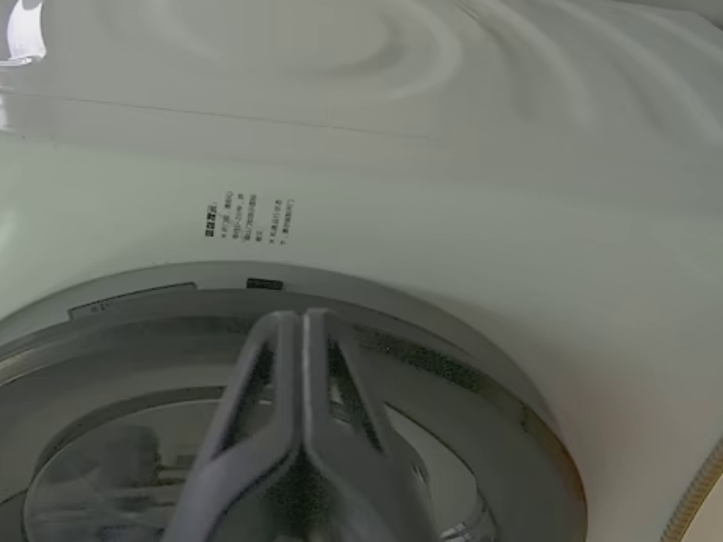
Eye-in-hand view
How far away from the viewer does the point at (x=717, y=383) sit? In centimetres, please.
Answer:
Close to 51.4 centimetres.
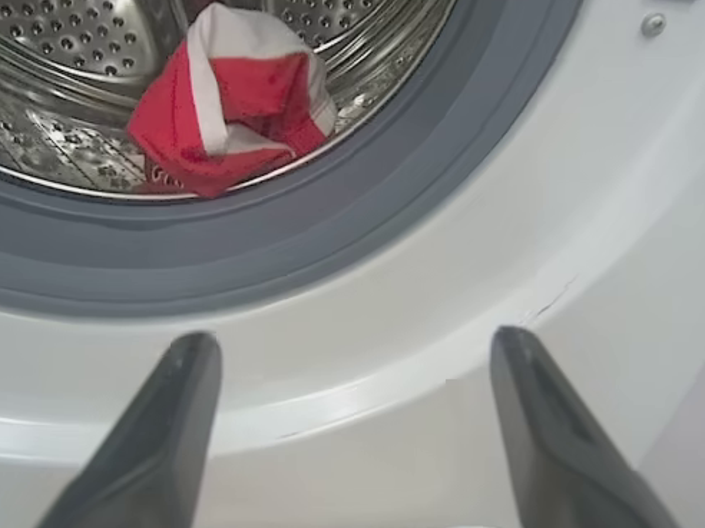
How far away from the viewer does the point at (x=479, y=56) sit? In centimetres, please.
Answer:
Close to 25.0 centimetres.
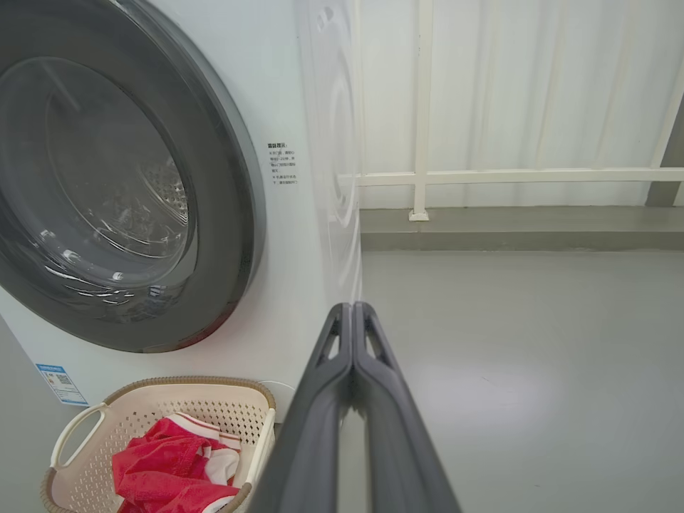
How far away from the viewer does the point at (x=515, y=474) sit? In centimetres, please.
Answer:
Close to 52.4 centimetres.
